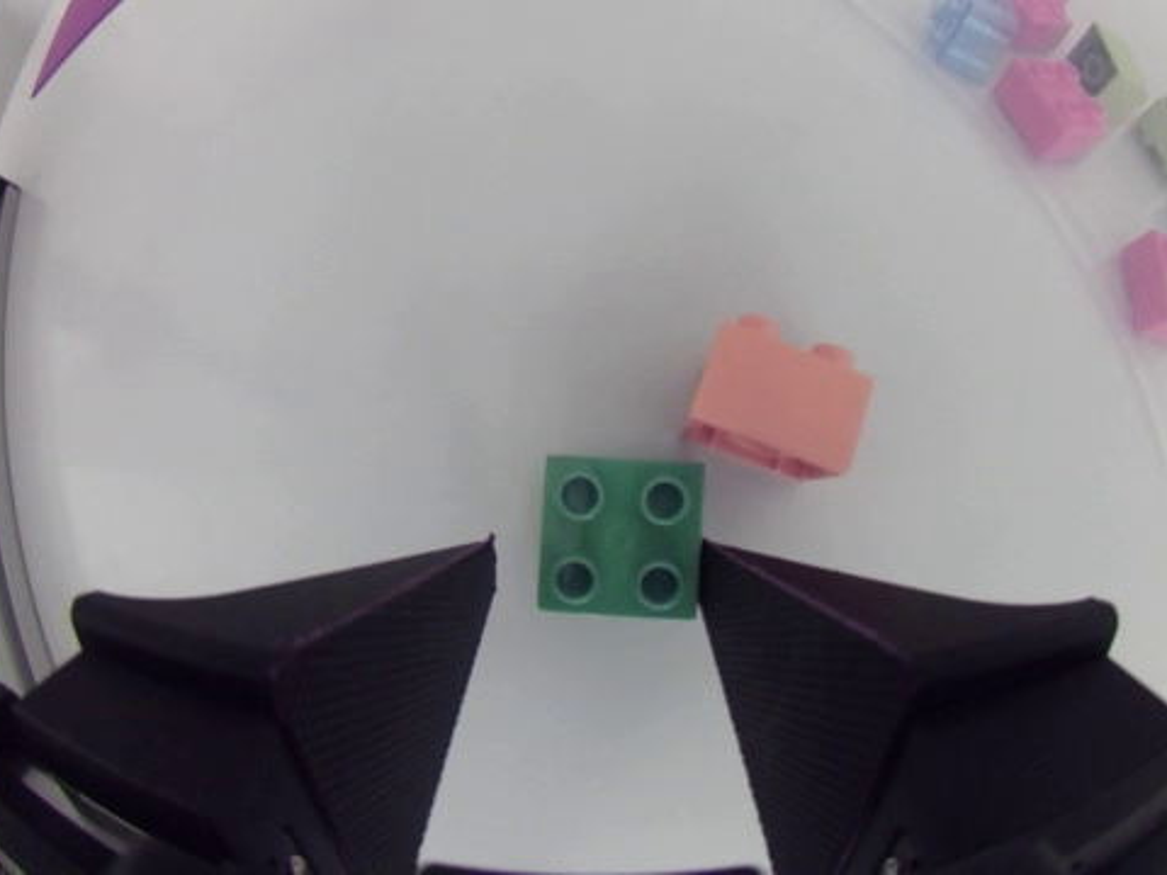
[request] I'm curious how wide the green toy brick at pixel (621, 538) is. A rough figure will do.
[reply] 3 cm
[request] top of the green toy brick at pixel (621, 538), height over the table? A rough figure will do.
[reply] 2 cm
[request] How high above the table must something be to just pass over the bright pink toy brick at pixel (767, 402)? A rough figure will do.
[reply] 3 cm
